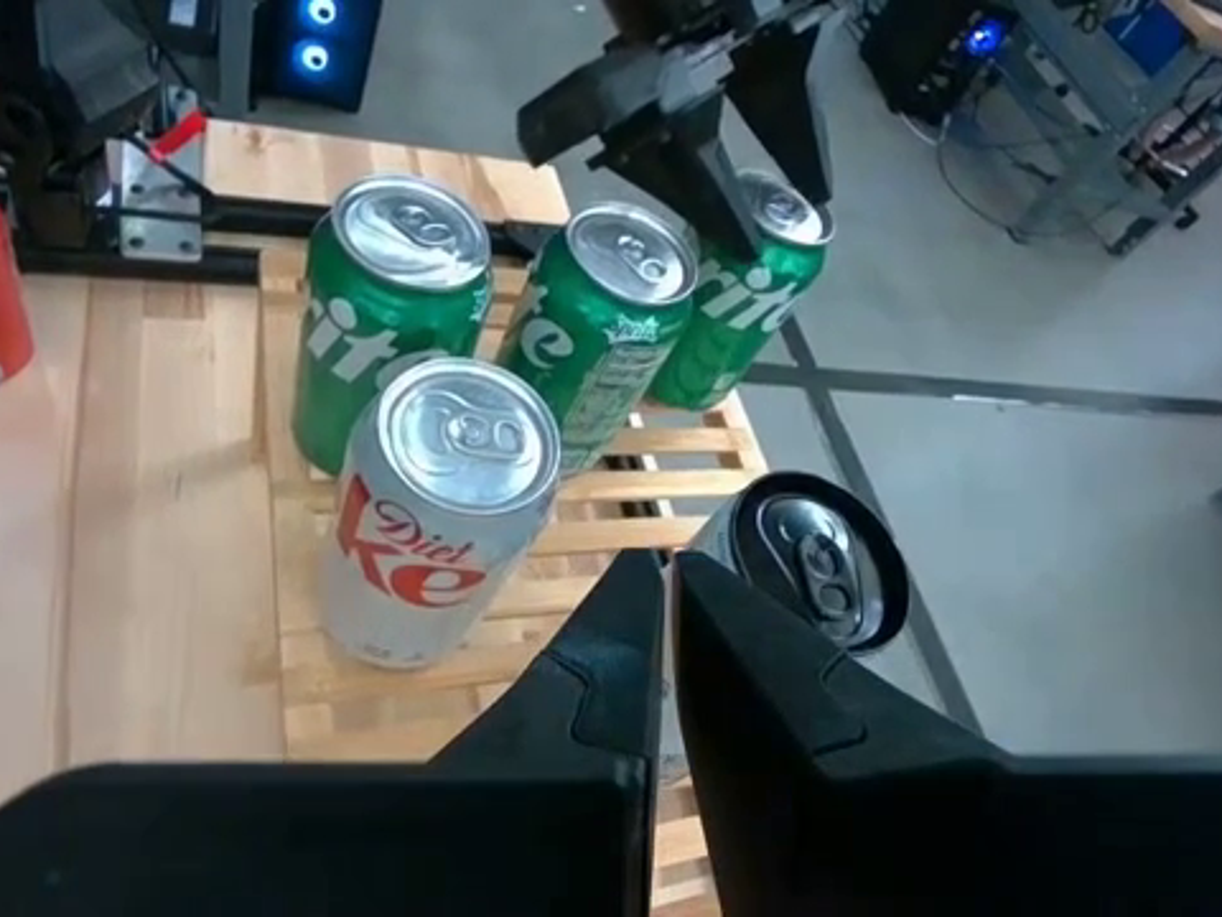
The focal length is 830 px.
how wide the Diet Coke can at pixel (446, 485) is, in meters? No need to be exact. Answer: 0.06 m.
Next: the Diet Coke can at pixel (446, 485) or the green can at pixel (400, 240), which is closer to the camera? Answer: The Diet Coke can.
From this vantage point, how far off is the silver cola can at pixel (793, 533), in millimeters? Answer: 219 mm.
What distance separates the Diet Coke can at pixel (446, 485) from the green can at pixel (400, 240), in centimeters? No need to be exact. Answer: 9 cm.
